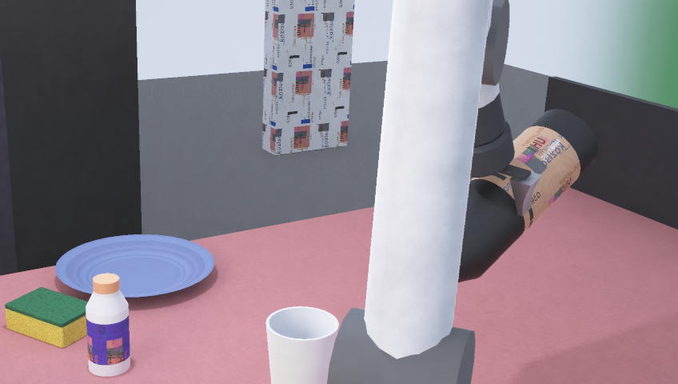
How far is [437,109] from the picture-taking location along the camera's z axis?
61.4 centimetres

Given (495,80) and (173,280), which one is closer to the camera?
(495,80)

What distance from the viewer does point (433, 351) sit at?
25.88 inches

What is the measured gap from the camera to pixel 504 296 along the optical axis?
1.31 m

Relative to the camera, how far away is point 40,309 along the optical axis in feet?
3.69

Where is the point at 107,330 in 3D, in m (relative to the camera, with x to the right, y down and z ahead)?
(-0.267, 0.159, 1.029)

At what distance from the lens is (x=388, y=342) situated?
66.0 cm

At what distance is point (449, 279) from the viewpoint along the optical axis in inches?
25.78

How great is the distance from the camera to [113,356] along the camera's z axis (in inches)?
41.03

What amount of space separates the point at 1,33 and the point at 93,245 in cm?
82.9

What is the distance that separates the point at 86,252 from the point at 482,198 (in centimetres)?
64.4

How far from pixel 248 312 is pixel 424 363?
0.60m

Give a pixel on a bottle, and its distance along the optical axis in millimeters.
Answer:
(107, 327), 1028 millimeters

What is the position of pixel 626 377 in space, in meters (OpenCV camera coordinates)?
(0.356, 0.229, 1.104)

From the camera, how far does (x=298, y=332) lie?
0.99 meters

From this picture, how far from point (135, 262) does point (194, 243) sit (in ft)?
0.31

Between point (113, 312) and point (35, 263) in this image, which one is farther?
point (35, 263)

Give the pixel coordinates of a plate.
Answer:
[137, 264]

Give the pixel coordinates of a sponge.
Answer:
(48, 317)
